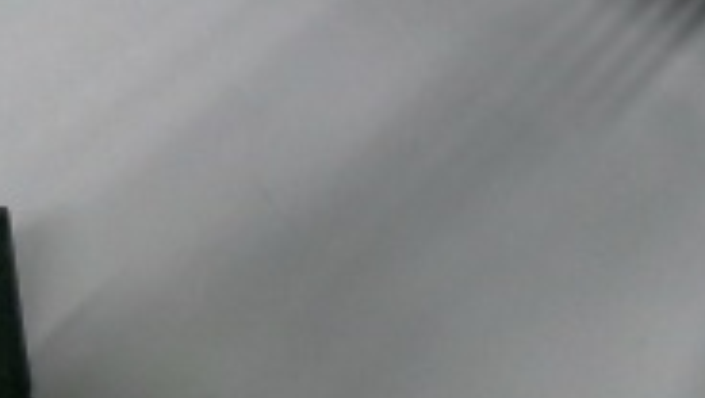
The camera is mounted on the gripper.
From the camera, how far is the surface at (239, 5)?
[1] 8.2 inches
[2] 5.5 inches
[2]
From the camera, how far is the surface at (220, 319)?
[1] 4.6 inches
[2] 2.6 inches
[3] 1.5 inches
[1]
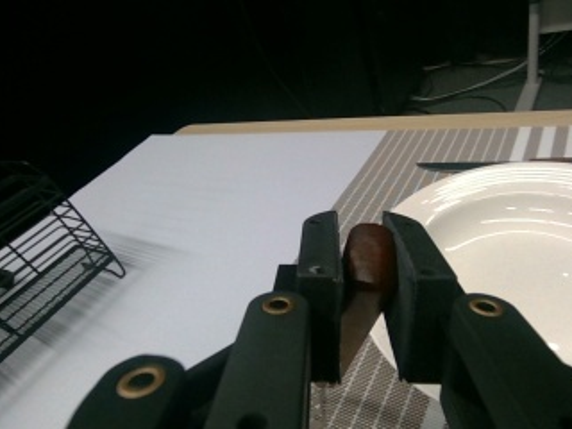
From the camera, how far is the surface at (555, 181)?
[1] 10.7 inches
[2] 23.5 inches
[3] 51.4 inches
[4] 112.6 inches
[1]
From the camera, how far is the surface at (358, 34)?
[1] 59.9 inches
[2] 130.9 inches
[1]
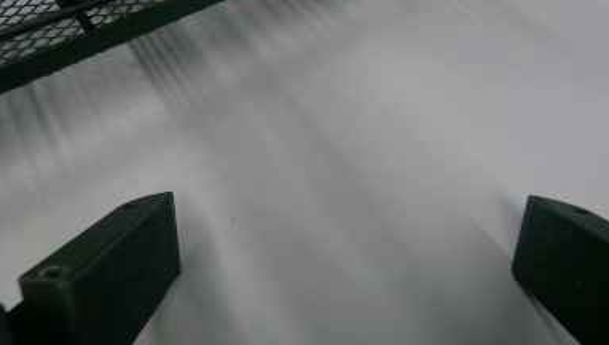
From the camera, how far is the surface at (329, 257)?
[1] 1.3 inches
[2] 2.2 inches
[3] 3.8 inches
[3]
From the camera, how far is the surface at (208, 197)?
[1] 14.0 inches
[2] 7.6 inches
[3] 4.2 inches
[3]
